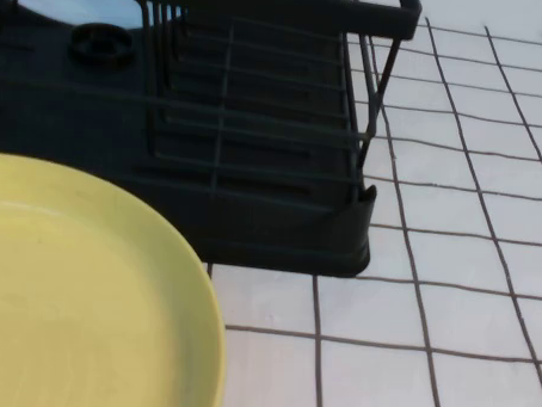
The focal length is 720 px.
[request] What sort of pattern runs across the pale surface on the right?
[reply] It has a grid of dark lines forming squares on a white background.
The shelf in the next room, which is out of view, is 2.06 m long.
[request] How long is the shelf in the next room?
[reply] The shelf in the next room is 2.06 m long.
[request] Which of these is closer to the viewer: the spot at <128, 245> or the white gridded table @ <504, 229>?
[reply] The spot at <128, 245>
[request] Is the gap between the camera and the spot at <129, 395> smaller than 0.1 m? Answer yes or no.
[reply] No
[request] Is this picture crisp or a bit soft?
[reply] A bit soft and grainy
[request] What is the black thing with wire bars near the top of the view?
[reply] It looks like a dish drying rack sitting on a black tray.
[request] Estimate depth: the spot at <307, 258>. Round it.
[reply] 0.33 m
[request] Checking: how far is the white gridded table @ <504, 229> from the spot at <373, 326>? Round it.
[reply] 0.11 m
